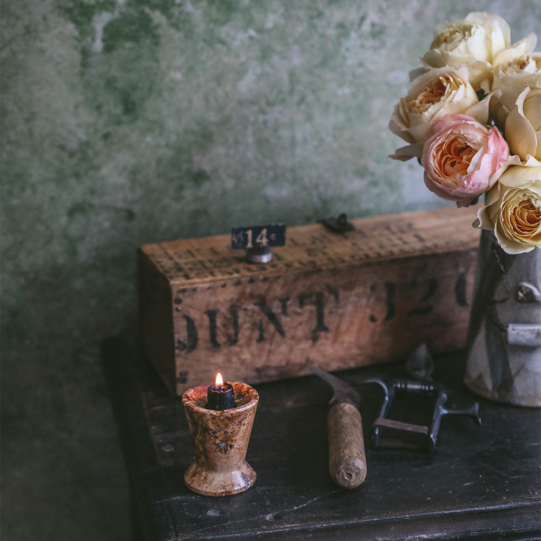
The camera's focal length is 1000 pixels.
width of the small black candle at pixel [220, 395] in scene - 2 cm.
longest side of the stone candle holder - 9 cm.
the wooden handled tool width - 3 cm.
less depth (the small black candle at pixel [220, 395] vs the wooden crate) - The small black candle.
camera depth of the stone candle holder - 76 cm.
